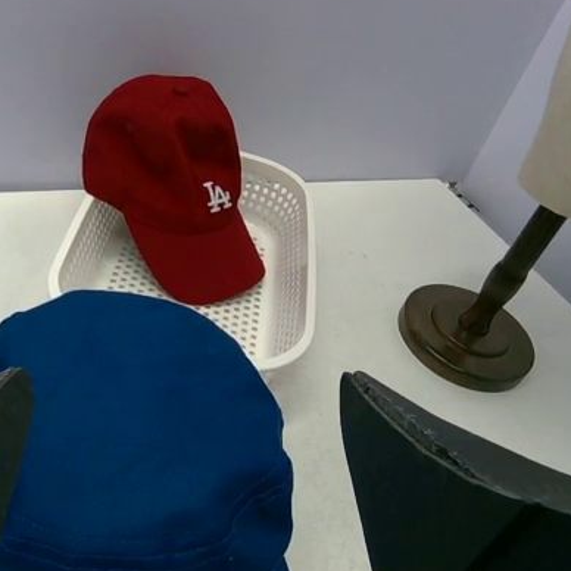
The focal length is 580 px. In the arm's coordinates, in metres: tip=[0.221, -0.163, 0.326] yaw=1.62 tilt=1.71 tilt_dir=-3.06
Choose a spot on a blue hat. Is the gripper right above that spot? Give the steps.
Blue hat: pixel (143, 546)
Going straight down, the gripper lands at: (146, 533)
Gap right in the picture ≈ -0.001 m
Gap up in the picture ≈ -0.004 m
Picture right, in the arm's axes = (cos(yaw), sin(yaw)) = (cos(1.62), sin(1.62)) = (-0.049, 0.999)
Picture up, in the arm's axes = (-sin(yaw), cos(yaw)) = (-0.999, -0.049)
Move = gap right × picture right + gap up × picture up = -0.001 × (-0.049, 0.999) + (-0.004) × (-0.999, -0.049) = (0.004, -0.001) m
New position = tip + move = (0.221, -0.163) + (0.004, -0.001) = (0.225, -0.164) m
Distance to move = √(0.004² + (-0.001)²) = 0.004 m
Lined up (within 0.02 m)? 0.004 < 0.02, so yes
